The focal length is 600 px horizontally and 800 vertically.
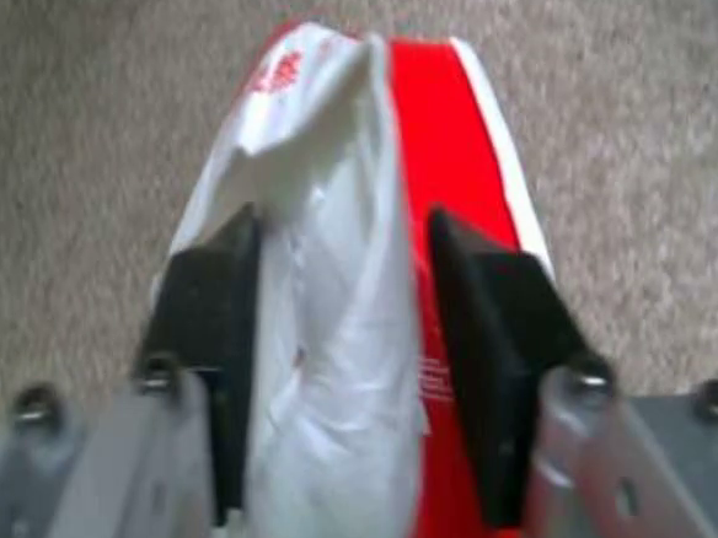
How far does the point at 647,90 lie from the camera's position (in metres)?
0.189

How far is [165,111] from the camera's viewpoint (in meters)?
0.180

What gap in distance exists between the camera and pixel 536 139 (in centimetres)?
18.2

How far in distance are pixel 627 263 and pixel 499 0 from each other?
2.97 inches

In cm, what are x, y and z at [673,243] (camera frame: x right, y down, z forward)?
(8.5, -0.5, 17.3)

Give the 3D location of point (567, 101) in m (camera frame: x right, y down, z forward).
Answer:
(0.062, -0.038, 0.187)

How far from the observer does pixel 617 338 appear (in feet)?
0.536

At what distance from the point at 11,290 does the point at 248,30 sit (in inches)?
3.73

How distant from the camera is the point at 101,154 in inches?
6.84

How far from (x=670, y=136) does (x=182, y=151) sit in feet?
0.475

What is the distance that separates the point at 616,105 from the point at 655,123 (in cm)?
1.2

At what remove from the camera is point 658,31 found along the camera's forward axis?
7.75 inches

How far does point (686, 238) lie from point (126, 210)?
15.8 centimetres

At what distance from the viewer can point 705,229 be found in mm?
175

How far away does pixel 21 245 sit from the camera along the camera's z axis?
0.163 metres

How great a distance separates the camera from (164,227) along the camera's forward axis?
0.549 ft

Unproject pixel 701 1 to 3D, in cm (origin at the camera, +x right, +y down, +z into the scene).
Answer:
(10.9, -6.4, 20.1)
